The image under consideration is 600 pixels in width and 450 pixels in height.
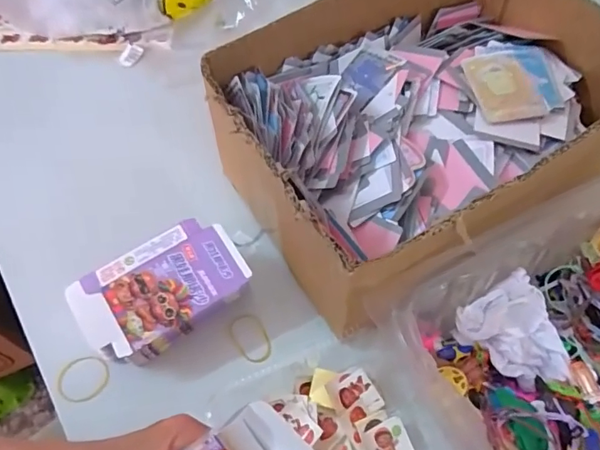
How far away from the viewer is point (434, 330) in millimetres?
427

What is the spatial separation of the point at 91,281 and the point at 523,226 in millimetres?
379

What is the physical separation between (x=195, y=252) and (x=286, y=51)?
0.231 m

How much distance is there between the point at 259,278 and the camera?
20.23 inches

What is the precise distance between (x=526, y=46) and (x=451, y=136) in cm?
14.9

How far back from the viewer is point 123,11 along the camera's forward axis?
0.697 m

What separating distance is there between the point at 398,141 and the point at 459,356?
209 mm

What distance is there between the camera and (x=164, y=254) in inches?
17.75

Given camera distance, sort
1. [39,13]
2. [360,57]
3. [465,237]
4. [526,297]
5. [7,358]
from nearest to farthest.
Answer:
1. [465,237]
2. [526,297]
3. [360,57]
4. [39,13]
5. [7,358]

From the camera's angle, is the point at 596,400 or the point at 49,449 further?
the point at 596,400

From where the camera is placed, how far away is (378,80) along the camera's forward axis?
514 millimetres

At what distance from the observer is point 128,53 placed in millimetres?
694

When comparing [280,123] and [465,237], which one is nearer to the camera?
[465,237]

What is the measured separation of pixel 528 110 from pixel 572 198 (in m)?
0.117

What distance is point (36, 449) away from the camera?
29.8 centimetres

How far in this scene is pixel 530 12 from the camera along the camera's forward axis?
1.822 ft

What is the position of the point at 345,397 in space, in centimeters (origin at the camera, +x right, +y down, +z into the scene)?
(4.0, 15.1, 42.7)

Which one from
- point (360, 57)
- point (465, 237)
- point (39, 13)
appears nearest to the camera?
point (465, 237)

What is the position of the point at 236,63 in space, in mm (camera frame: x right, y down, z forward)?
(-62, -158, 479)

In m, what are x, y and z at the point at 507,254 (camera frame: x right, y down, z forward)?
(0.174, 0.025, 0.402)

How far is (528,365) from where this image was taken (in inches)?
16.13

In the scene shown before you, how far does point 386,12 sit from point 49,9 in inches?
18.28

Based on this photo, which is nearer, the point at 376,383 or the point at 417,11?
the point at 376,383
